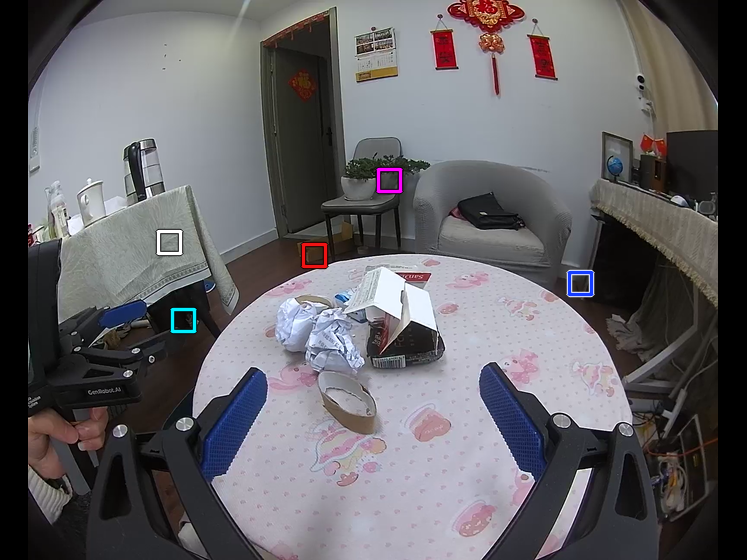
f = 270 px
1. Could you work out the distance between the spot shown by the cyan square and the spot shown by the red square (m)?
~1.01 metres
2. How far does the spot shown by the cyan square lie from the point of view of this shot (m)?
~1.18 metres
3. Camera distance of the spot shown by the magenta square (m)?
~1.58 metres
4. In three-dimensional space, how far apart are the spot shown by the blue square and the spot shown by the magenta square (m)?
~1.38 metres
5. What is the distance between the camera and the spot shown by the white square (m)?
~0.58 metres
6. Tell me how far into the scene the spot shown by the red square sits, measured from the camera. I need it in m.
~1.85 metres
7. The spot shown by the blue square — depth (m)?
~1.26 metres
